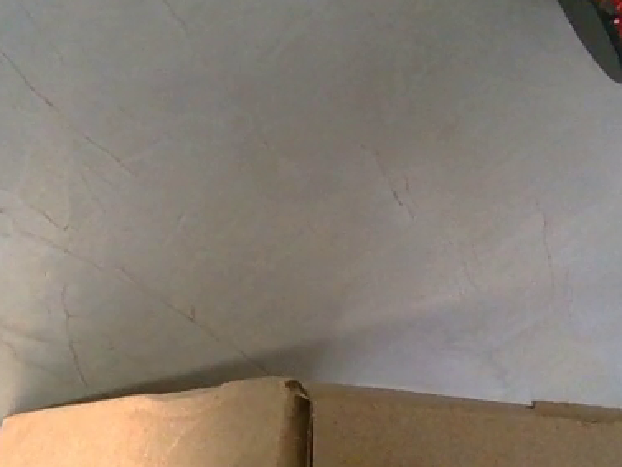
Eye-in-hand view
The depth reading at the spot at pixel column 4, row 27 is 0.130 meters.
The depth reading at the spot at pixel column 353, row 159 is 0.182 meters.
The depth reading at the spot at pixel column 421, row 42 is 0.158 meters.
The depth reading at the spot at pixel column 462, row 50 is 0.163 meters.
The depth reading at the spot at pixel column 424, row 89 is 0.170 meters.
